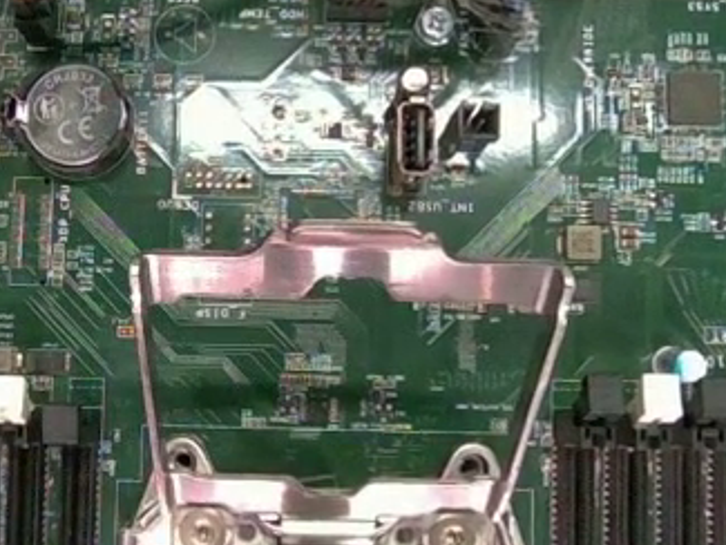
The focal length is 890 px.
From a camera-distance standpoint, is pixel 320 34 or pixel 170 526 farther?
pixel 320 34

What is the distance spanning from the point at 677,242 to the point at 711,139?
2.2 centimetres

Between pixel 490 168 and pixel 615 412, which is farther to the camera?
pixel 490 168

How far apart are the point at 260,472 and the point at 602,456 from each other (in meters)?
0.065

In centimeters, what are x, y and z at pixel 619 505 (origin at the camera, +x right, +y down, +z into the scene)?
(4.9, 4.5, 17.0)

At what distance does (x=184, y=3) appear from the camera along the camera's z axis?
0.181 meters

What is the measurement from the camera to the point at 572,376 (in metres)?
0.176

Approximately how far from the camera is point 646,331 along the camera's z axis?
0.180 metres

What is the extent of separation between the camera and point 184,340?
171 millimetres

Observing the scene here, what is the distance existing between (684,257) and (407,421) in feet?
0.211

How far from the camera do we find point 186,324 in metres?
0.171

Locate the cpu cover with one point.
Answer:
(345,262)

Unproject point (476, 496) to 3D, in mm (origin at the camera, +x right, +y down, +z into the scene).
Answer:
(22, 43, 169)

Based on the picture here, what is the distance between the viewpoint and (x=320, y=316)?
6.84 inches

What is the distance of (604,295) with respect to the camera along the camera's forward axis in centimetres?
18.0

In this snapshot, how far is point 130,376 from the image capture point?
16.9cm

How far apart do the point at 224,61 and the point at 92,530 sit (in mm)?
96
